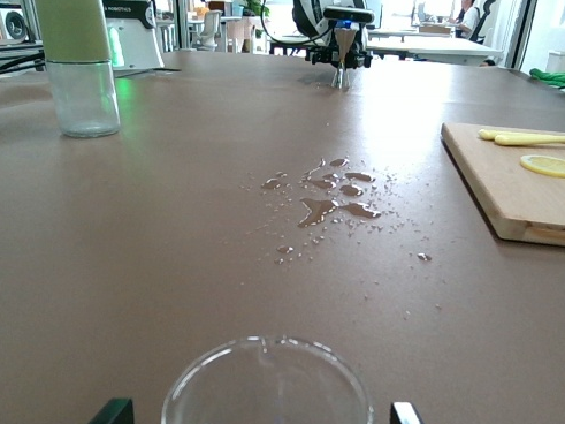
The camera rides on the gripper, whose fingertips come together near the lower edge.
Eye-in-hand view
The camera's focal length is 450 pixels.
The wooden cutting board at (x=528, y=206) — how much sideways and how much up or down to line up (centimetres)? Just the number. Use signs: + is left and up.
(-18.9, 7.2)
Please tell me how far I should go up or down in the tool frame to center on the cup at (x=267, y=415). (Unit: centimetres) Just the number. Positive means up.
-0.6
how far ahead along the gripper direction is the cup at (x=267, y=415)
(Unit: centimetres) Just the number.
0.9
